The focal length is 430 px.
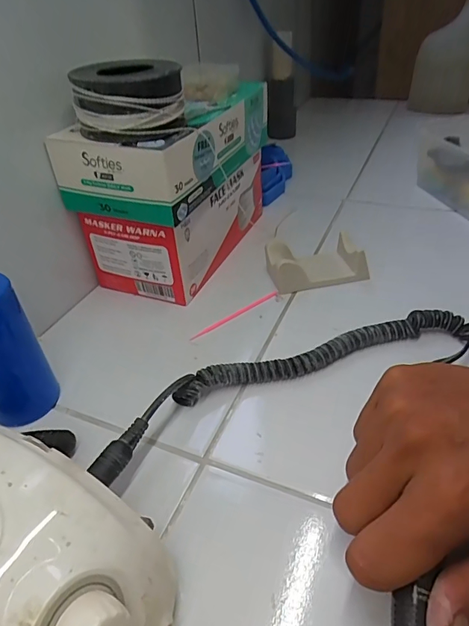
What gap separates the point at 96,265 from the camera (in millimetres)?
416

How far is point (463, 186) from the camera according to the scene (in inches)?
18.71

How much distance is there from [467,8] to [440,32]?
0.044 metres

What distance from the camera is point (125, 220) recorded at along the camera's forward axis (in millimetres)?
357

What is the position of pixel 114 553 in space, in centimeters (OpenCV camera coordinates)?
(-5.0, 10.1, 18.2)

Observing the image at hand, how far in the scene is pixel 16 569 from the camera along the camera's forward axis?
163 millimetres

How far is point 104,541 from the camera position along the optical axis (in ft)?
0.595

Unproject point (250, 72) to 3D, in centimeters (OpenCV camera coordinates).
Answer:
(2.5, -37.0, 66.7)

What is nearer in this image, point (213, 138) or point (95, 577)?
point (95, 577)

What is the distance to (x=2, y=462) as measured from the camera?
0.193 m

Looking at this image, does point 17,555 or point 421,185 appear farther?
point 421,185

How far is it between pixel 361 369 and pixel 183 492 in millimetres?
160

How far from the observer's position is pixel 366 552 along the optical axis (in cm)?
18.9

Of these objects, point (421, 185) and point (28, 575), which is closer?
point (28, 575)

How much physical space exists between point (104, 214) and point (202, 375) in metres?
0.161

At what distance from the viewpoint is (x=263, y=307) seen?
39.2 cm

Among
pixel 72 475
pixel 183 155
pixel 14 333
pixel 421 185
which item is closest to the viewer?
pixel 72 475

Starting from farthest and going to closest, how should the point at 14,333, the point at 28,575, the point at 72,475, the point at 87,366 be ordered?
the point at 87,366, the point at 14,333, the point at 72,475, the point at 28,575

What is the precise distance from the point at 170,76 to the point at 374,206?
32.9 centimetres

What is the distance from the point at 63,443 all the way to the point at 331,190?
33.67 inches

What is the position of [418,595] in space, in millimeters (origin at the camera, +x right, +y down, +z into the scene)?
(77, 119, 181)

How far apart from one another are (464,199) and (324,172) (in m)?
0.474

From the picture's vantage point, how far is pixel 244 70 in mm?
667
